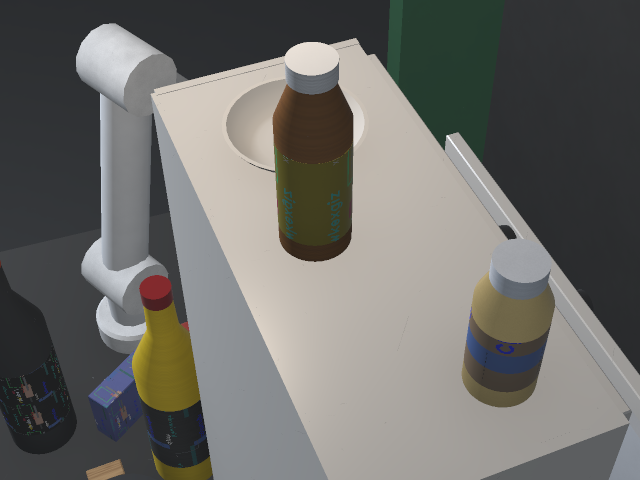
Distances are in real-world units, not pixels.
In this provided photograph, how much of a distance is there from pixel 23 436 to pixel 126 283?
206 millimetres

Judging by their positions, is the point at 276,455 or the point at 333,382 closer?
the point at 333,382

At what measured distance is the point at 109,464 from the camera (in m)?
1.178

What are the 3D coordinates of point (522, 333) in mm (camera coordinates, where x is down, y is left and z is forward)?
(48, -104, 539)

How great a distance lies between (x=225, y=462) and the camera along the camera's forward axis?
1.018 meters

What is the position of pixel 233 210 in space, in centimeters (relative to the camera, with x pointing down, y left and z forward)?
(-2.0, 5.7, 69.6)

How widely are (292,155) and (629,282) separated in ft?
2.542

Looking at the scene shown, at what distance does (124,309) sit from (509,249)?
77.3cm

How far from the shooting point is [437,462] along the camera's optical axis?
0.565 metres

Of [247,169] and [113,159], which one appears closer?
[247,169]

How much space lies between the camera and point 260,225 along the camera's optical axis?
68.6 centimetres

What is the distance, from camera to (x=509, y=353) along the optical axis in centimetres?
55.2

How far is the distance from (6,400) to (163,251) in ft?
1.158

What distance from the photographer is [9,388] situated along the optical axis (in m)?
1.116

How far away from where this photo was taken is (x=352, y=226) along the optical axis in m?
0.685

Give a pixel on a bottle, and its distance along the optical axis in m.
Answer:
[313, 156], 0.598 m

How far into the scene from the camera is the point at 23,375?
1.103 meters

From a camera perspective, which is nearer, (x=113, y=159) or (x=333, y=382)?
(x=333, y=382)
